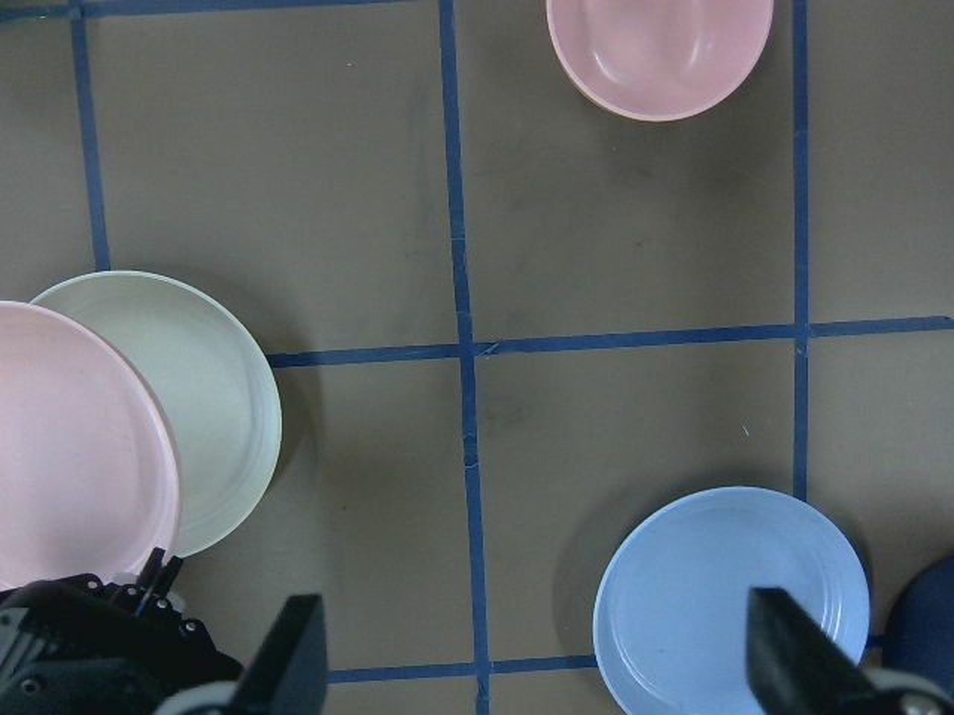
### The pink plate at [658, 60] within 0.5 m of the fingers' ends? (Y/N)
Y

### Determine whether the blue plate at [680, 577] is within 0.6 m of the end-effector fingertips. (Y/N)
Y

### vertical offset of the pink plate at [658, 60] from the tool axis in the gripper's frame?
0.229 m up

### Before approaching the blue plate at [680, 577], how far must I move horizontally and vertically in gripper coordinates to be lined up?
0.134 m right and 0.136 m down

